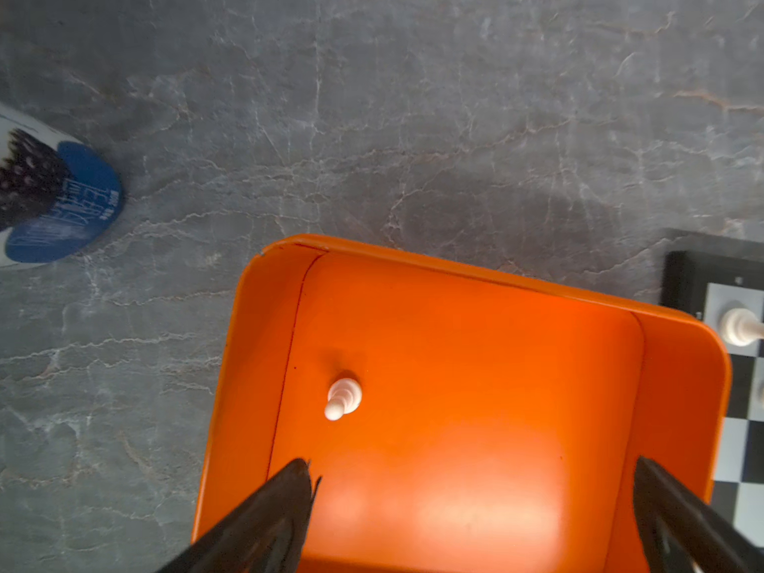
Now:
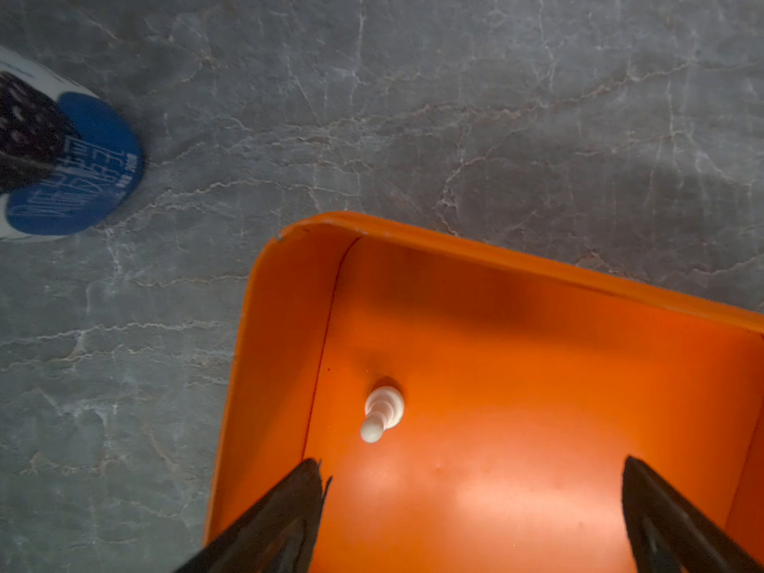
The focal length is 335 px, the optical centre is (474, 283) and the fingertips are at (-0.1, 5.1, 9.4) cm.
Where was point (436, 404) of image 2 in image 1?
[388, 389]
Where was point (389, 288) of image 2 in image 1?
[346, 295]
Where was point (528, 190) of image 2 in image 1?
[457, 214]
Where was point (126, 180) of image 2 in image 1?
[109, 213]
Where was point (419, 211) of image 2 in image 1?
[370, 232]
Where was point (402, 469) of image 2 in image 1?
[361, 448]
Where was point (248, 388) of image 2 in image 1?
[233, 387]
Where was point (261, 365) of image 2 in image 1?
[245, 365]
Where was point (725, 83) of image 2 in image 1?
[596, 134]
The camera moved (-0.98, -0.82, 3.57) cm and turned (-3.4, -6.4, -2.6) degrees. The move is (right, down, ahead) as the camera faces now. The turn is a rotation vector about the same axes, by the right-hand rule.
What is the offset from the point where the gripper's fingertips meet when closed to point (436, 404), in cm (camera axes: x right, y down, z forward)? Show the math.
Same point in image 1: (388, 389)
Lens distortion: small
Corrected for the turn = (388, 389) rotated by (3.4, 6.4, 2.6) degrees = (424, 362)
Parallax in y = 362 - 404 = -42 px
Pixels from centre = 362 - 283 = 79 px
Depth = (focal length * move down - pixels from centre * move ahead) / parallax = (335 * (-0.82) - 79 * 3.57) / (-42) = (-274.7 - 282.03) / (-42) = -556.73 / (-42) = 13.3 cm
Right of the camera ≈ -1.5 cm
Down from the camera ≈ 4.5 cm
From the fingertips = (right, down, depth) - fingertips = (-1.5, 4.5, 13.3) - (-0.1, 5.1, 9.4) = (-1.4, -0.6, 3.9) cm
Between the fingers? no
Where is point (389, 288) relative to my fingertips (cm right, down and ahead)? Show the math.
Same point in image 1: (346, 295)
Lens distortion: small
Corrected for the turn = (346, 295) rotated by (3.4, 6.4, 2.6) degrees = (387, 270)
Parallax in y = 270 - 288 = -18 px
Pixels from centre = 270 - 283 = -13 px
Depth = (focal length * move down - pixels from centre * move ahead) / parallax = (335 * (-0.82) - (-13) * 3.57) / (-18) = (-274.7 - (-46.41)) / (-18) = -228.29 / (-18) = 12.7 cm
Right of the camera = (x - centre x) * depth / focal length = (389 - 474) * 12.7 / 335 = -3.2 cm
Down from the camera = (y - centre y) * depth / focal length = (288 - 283) * 12.7 / 335 = 0.2 cm
From the fingertips = (right, down, depth) - fingertips = (-3.2, 0.2, 12.7) - (-0.1, 5.1, 9.4) = (-3.1, -4.9, 3.3) cm
Between the fingers? no
